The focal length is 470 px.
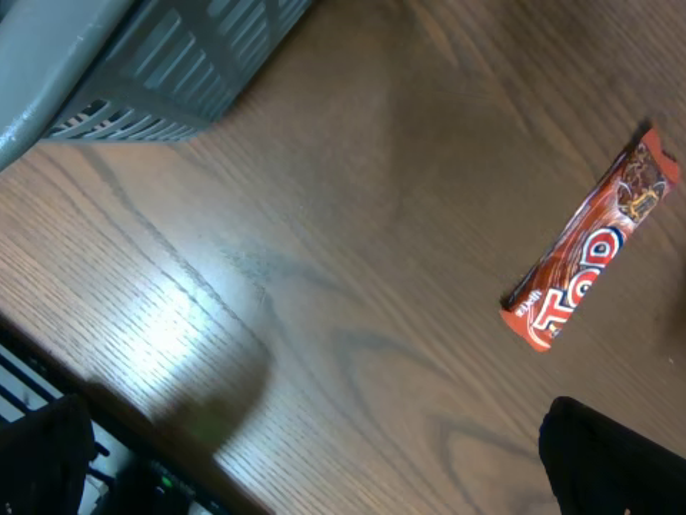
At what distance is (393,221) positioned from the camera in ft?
1.22

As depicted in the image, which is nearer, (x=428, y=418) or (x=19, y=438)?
(x=19, y=438)

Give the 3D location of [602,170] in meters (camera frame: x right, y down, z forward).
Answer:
(0.203, -0.068, 0.375)

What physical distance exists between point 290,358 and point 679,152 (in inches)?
13.70

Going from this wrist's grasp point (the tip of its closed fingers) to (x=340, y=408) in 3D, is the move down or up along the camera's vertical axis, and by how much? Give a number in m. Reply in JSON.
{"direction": "down", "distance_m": 0.092}

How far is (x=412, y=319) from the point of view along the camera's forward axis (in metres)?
0.38

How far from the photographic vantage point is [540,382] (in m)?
0.39

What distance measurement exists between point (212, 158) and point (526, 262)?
0.26m

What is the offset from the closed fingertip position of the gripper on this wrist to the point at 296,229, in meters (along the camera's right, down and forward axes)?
(-0.031, -0.056, 0.273)

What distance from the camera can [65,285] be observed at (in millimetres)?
364

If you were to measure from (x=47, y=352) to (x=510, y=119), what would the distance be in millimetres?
419

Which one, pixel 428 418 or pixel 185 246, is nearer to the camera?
pixel 185 246

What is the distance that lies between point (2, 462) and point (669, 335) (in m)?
0.46

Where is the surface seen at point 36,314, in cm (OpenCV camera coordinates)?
(-25.3, 4.7, 36.5)

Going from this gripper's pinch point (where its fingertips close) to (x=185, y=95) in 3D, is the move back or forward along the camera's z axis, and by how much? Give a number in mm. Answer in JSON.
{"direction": "forward", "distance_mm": 115}

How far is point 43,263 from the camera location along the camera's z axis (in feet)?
1.19

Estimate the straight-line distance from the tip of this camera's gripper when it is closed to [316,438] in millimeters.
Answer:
317

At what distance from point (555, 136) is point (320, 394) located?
27.7cm

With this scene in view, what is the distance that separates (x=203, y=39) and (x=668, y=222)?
14.88 inches

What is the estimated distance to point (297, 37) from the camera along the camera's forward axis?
13.82 inches

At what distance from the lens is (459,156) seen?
0.37 m

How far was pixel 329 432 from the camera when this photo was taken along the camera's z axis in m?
0.39

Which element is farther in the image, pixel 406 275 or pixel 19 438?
pixel 406 275

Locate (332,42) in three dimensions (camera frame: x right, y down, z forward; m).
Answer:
(-0.009, -0.164, 0.353)

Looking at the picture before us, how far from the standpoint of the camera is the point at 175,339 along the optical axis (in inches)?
14.71
